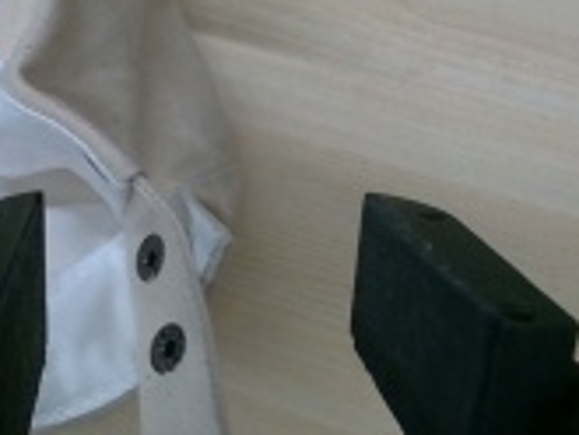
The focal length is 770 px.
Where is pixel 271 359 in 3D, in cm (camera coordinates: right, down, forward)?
(-0.6, 4.3, 23.7)

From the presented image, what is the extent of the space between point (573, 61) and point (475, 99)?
31 millimetres

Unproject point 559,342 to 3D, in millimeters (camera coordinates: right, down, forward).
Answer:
(24, 11, 76)

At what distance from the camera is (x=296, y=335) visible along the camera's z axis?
0.781ft

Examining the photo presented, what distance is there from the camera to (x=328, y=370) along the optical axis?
0.236 meters

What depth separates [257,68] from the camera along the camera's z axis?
253 mm

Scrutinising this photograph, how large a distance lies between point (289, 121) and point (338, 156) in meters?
0.019

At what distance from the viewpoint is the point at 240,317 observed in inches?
9.41

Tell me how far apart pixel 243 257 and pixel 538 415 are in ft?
0.553

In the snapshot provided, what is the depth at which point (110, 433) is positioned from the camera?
23.3cm

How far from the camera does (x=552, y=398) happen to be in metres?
0.077

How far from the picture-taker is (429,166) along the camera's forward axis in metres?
0.246

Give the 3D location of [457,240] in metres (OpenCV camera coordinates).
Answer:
(0.019, 0.003, 0.093)

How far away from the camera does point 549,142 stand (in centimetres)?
24.6

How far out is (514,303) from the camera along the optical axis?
7.8cm
